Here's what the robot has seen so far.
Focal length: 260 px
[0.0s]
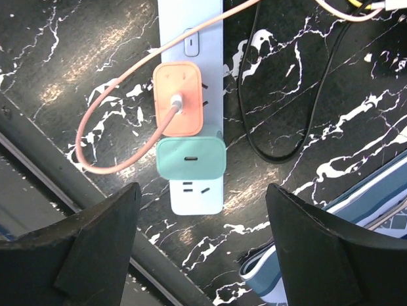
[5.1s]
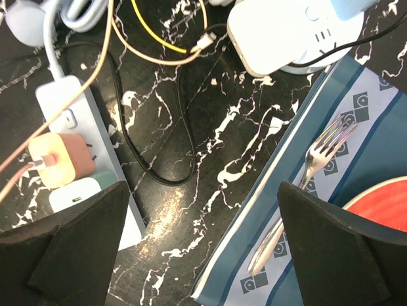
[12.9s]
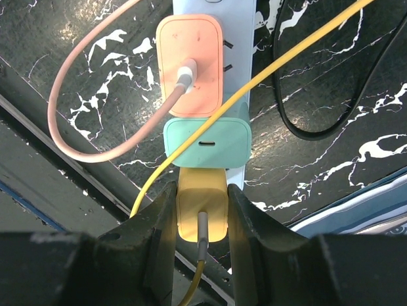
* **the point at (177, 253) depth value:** 0.284 m
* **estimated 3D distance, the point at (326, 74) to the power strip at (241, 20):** 0.073 m
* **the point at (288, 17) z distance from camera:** 0.158 m
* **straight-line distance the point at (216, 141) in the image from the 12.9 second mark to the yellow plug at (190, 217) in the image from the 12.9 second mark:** 0.044 m
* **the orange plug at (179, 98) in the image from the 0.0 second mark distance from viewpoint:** 0.131 m
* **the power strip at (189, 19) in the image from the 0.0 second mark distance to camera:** 0.173 m
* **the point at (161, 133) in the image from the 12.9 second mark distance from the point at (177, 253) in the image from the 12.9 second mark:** 0.149 m
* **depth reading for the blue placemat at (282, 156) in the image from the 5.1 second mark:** 0.275 m
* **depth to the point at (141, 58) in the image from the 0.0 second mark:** 0.207 m
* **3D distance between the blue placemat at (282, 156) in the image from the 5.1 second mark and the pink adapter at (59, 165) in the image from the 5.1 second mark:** 0.211 m
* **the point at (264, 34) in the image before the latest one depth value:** 0.221 m
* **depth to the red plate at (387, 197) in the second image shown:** 0.260 m
